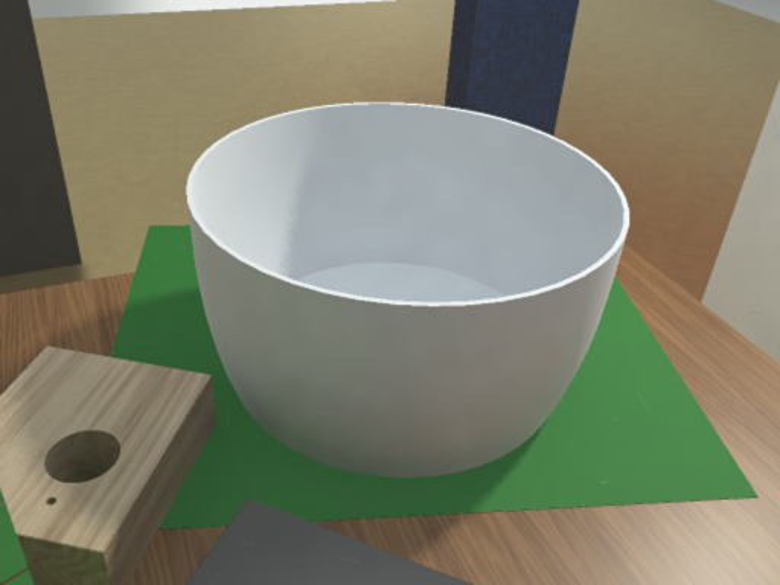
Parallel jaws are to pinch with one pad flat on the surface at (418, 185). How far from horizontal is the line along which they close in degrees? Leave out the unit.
5

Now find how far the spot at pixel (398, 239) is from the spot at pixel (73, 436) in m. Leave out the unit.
0.298

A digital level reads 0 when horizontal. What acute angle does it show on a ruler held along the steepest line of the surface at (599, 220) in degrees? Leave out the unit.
89

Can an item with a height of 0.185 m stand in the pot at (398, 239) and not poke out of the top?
No.

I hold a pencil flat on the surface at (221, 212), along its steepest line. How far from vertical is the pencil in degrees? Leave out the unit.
3

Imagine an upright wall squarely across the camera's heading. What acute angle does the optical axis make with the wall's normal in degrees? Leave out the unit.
34

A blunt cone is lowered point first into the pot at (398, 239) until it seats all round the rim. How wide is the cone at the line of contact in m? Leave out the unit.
0.252

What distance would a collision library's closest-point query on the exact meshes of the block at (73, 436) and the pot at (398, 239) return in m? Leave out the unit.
0.010

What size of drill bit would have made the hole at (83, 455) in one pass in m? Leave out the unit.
0.036

